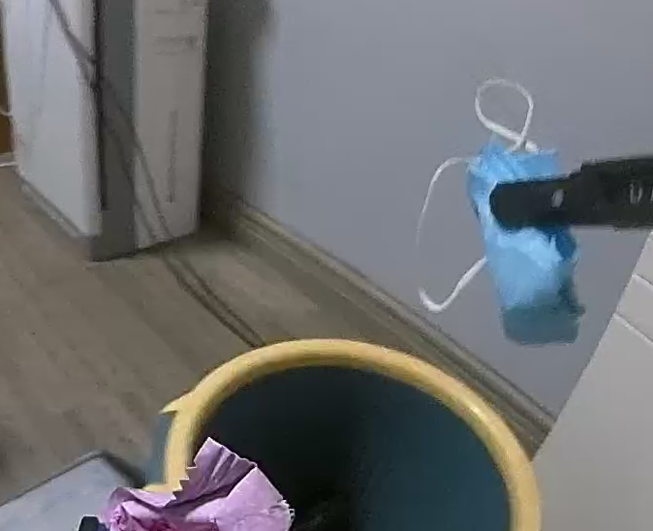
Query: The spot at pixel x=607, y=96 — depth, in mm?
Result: Around 601 mm
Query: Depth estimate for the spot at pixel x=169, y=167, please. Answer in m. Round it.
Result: Around 1.03 m
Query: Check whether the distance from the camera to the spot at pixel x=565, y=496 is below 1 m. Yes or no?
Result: Yes
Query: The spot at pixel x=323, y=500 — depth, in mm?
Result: Around 544 mm
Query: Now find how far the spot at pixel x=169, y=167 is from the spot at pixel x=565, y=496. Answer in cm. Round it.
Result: Around 81 cm
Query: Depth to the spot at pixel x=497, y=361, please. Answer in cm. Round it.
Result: Around 80 cm
